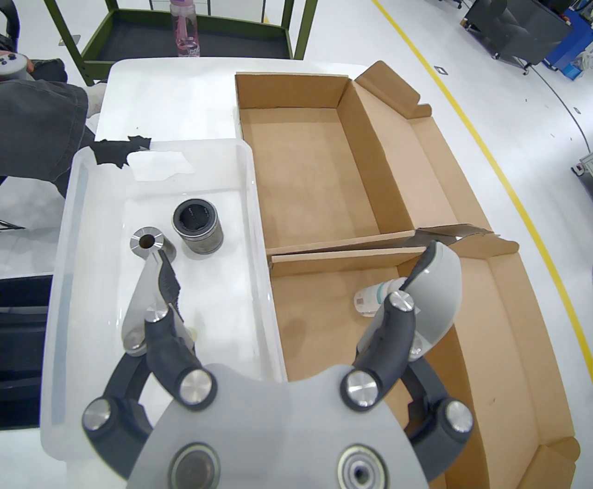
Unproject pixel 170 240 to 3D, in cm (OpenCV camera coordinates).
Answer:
(-17.0, 0.7, 31.7)

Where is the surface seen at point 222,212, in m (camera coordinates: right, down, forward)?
(-0.103, -0.034, 0.343)

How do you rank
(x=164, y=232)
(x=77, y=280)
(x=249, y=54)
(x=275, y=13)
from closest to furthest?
(x=77, y=280), (x=164, y=232), (x=249, y=54), (x=275, y=13)

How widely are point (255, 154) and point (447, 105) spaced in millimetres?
2010

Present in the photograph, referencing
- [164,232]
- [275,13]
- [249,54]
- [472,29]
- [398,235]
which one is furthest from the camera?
[472,29]

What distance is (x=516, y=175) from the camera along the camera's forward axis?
149.8 centimetres

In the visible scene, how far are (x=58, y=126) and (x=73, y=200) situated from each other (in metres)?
0.382

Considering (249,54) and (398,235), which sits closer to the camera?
(398,235)

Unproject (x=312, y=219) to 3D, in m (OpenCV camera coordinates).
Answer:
(0.037, -0.025, 0.359)

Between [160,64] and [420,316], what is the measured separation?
61.8 cm

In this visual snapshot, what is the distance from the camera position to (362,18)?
1.985 meters

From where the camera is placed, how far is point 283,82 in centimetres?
39.1

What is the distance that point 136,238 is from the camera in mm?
261

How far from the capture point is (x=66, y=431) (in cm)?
16.3

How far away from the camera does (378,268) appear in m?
0.342

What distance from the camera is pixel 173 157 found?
0.277 metres

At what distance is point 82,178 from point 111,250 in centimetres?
10.2

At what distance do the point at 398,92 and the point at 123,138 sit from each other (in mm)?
537

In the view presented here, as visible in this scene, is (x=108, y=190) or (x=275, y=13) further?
(x=275, y=13)

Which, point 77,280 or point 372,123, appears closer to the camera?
point 77,280

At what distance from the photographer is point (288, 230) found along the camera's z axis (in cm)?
34.5

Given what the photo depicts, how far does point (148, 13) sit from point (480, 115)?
7.605 feet

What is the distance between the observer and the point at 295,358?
0.281 metres
